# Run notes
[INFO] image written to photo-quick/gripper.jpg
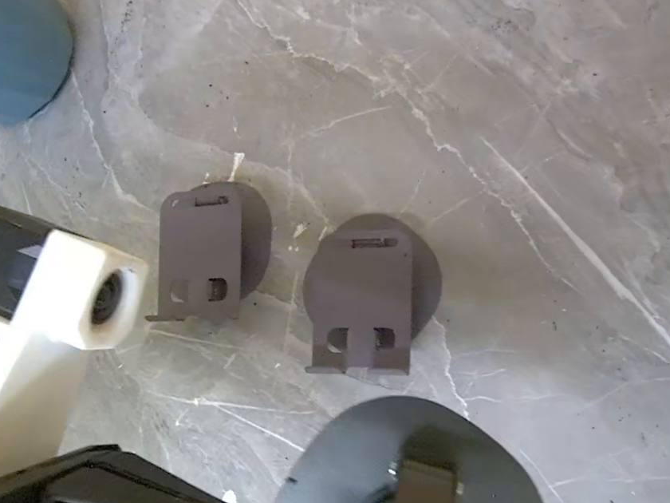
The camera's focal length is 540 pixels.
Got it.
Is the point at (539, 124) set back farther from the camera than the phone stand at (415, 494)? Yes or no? Yes
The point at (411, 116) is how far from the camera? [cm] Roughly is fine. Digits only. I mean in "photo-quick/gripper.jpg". 36
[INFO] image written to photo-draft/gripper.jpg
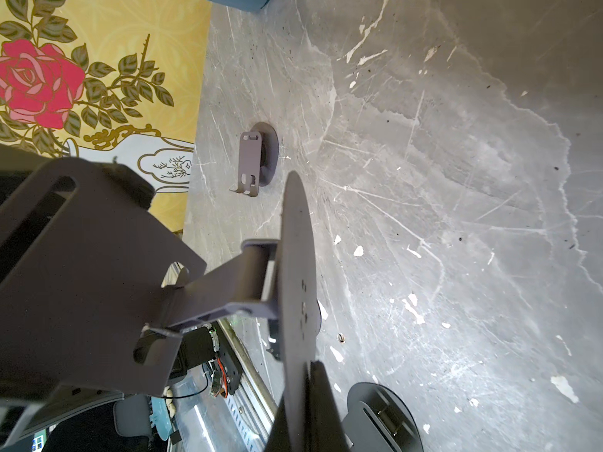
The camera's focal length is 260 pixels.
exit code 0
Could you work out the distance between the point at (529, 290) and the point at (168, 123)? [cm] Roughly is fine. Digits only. 65
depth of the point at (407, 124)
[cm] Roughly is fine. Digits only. 22
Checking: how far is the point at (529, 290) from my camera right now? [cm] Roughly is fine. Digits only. 17
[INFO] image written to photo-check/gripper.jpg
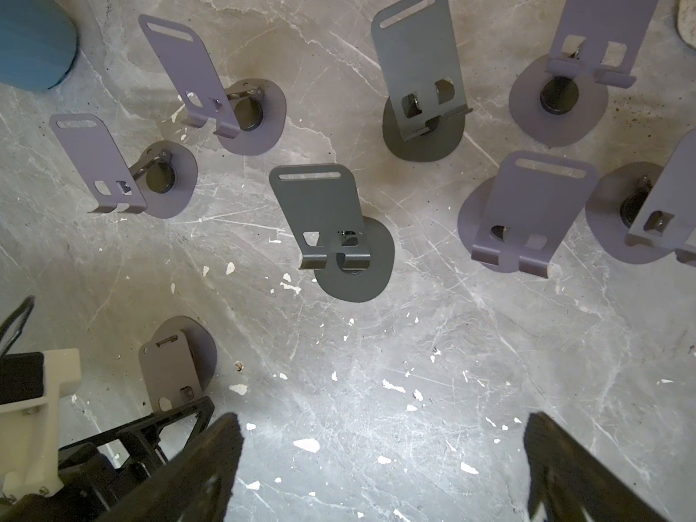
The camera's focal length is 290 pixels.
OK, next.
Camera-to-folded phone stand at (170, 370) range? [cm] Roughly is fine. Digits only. 31
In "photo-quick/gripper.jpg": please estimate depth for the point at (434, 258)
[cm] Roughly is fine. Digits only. 33
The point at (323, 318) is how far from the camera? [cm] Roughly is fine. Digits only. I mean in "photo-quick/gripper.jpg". 32
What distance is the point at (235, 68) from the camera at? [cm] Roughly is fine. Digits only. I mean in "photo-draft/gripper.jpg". 40
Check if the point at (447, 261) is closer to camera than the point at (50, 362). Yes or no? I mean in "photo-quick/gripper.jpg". No
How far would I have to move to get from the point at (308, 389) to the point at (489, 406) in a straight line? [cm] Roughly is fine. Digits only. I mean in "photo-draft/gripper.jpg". 19
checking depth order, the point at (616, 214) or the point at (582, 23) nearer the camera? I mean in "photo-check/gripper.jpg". point at (582, 23)
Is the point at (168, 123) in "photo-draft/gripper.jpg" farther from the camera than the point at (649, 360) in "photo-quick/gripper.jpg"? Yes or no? Yes
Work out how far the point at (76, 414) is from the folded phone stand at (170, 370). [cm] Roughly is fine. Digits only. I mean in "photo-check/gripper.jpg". 16
